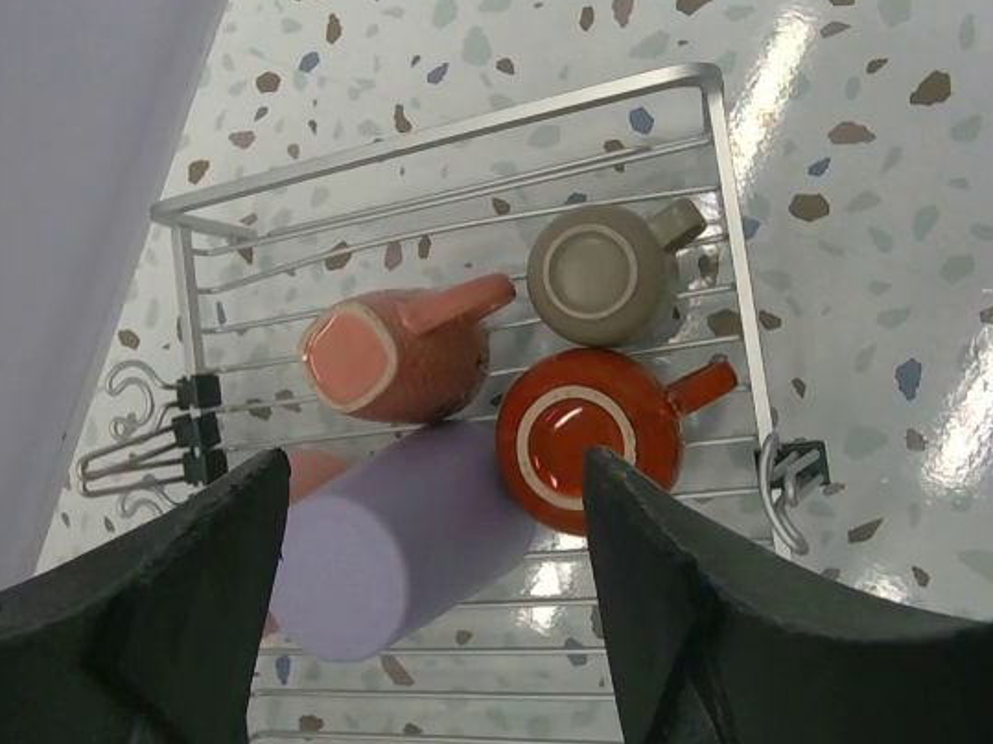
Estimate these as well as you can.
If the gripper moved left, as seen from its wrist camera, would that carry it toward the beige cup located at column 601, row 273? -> No
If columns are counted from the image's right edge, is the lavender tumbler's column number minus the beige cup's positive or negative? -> Positive
